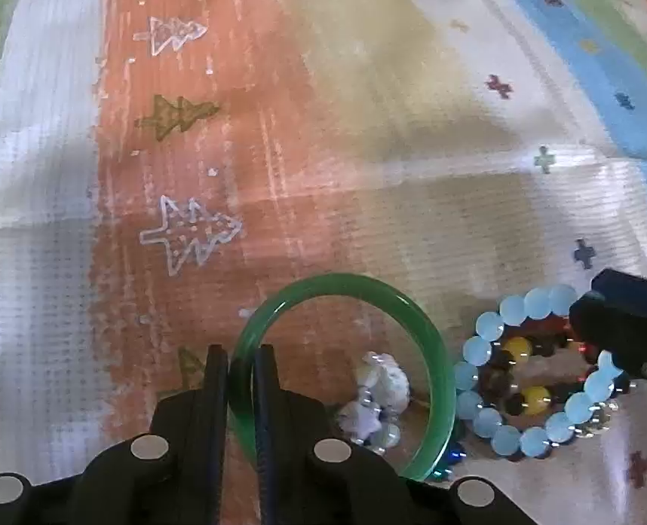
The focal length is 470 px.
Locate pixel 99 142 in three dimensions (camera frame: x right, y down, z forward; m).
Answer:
(-0.104, -0.057, 0.195)

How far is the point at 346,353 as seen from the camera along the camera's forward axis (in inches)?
7.09

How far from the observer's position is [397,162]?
0.219 m

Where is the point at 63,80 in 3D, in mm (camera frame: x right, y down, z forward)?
(-136, -99, 206)

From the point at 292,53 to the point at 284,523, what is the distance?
23.8 centimetres

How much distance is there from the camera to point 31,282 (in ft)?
0.526

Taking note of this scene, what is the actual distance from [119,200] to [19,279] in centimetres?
5.6

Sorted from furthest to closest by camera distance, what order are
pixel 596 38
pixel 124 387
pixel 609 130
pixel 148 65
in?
pixel 596 38
pixel 609 130
pixel 148 65
pixel 124 387

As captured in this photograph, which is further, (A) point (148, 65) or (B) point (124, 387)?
(A) point (148, 65)

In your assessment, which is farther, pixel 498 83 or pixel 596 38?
pixel 596 38

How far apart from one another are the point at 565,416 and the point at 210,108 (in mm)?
213

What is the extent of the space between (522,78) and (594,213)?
101 mm

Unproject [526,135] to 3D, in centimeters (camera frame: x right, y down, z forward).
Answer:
(11.9, -7.0, 24.3)

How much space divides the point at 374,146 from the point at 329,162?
2.6 centimetres

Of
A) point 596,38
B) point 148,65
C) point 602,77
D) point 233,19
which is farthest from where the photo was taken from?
point 596,38

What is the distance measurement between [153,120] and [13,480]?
0.187 metres

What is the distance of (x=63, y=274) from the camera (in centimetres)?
16.6

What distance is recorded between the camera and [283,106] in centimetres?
22.3

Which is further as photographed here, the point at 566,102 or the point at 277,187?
the point at 566,102

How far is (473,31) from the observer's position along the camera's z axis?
28.2cm

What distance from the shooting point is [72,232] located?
17.4cm

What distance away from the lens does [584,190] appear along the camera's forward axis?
0.234 meters

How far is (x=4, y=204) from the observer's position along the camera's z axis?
17.0 cm
